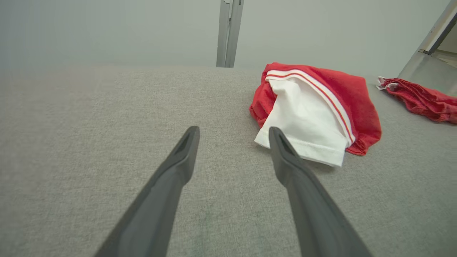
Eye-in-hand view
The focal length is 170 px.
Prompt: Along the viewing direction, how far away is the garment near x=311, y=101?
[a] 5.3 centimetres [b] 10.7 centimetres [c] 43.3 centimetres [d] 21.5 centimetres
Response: [d] 21.5 centimetres

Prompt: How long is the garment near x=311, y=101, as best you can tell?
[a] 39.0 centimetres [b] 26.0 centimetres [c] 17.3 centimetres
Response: [c] 17.3 centimetres

